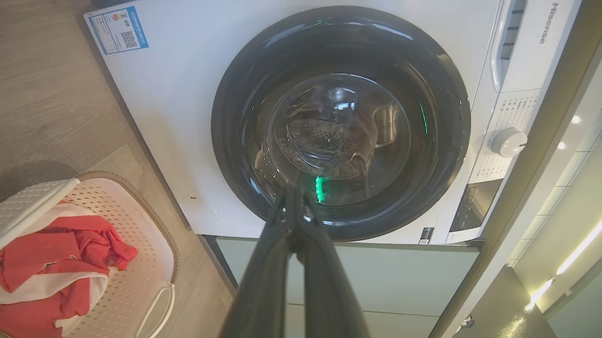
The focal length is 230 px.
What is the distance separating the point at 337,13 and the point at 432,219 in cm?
48.5

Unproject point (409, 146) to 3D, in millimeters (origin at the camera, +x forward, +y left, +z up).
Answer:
(436, -204, 42)

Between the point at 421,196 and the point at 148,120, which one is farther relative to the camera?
the point at 148,120

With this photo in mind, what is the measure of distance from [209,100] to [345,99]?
0.866ft

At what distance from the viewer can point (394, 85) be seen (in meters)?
0.38

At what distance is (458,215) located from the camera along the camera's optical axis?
53.4 cm

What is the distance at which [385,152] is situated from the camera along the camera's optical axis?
0.47 meters

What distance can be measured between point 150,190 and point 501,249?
2.962 feet

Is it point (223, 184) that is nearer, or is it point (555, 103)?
point (555, 103)

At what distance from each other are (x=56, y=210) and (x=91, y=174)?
4.33 inches

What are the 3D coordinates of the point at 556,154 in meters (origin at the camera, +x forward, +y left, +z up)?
(0.390, -0.452, 0.026)

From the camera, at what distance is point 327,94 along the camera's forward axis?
0.43 m

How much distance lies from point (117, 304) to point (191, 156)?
32.5cm

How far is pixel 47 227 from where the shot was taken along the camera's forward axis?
1.108 ft

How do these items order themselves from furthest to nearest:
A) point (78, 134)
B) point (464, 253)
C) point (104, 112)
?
1. point (464, 253)
2. point (104, 112)
3. point (78, 134)

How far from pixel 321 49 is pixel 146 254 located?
0.53 m

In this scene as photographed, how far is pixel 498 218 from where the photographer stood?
20.92 inches

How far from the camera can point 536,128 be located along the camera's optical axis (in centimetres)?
39.0

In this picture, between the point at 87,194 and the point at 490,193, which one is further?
the point at 490,193

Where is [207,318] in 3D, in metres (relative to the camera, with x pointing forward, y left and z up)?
(0.860, 0.347, -0.558)

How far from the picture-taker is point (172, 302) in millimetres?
445

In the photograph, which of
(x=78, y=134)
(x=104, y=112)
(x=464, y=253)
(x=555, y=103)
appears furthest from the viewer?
(x=464, y=253)

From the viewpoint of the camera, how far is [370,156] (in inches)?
19.19
